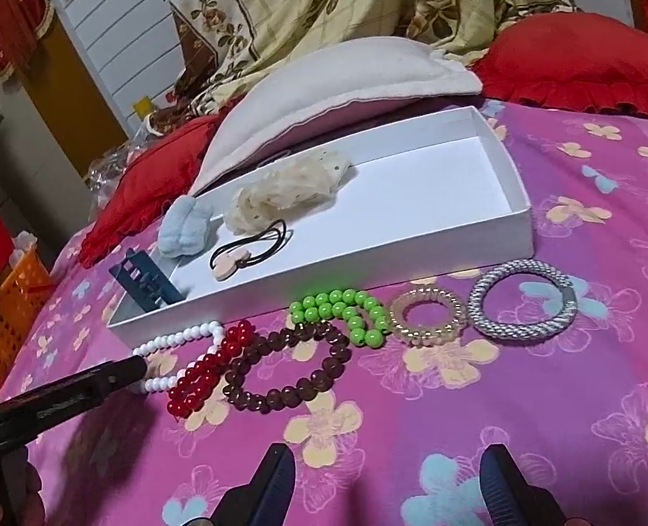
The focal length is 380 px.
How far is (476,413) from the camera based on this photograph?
14.0 cm

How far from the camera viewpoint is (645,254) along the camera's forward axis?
0.525ft

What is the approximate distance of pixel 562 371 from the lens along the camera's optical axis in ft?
0.445

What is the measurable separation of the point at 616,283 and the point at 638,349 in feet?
0.143

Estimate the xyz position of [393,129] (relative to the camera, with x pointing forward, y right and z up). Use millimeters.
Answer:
(367, 64, 136)

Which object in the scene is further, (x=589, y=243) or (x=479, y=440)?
(x=589, y=243)

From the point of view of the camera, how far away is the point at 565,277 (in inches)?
6.72

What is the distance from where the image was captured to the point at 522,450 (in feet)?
0.389

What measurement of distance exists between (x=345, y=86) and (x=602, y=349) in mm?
430

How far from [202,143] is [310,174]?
0.336 metres

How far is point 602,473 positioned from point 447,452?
0.064 m

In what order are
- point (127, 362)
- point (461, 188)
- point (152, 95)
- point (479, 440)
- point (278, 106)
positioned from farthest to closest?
point (152, 95), point (278, 106), point (461, 188), point (127, 362), point (479, 440)

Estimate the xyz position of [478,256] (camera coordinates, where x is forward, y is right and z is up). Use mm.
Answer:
(201, 84, 6)

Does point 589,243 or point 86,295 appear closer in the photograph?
point 589,243

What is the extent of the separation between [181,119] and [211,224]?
27.97 inches

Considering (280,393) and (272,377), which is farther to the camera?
(272,377)

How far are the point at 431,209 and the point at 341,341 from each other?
127 mm

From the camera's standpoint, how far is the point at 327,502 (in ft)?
0.450

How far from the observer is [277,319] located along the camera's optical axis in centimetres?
24.8

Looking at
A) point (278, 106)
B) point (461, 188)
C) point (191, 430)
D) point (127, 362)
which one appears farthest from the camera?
point (278, 106)

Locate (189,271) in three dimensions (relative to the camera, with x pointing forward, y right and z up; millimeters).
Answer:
(369, -134, -3)

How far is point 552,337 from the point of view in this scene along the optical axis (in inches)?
5.94

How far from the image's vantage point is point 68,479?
22.6 cm
